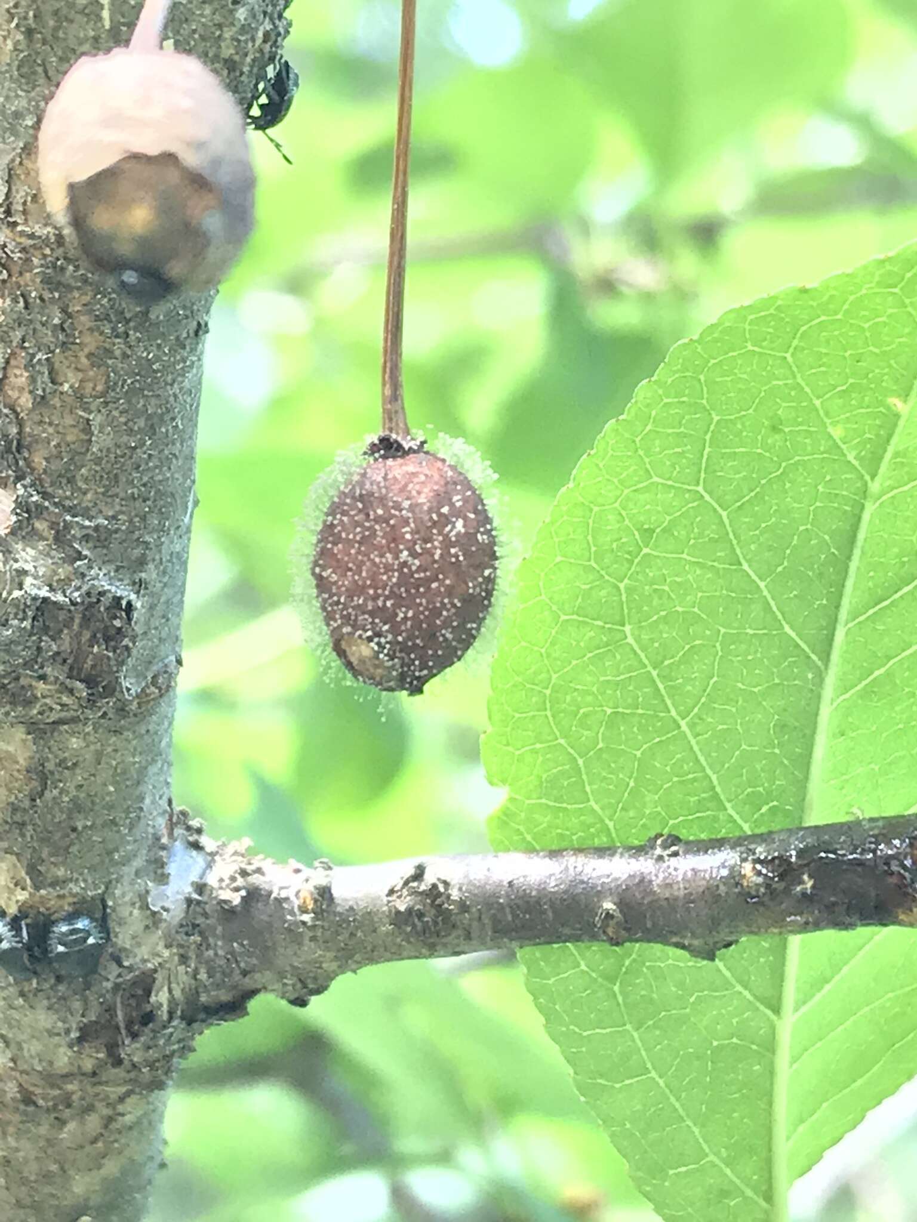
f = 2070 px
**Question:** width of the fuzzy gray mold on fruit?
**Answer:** 9 millimeters

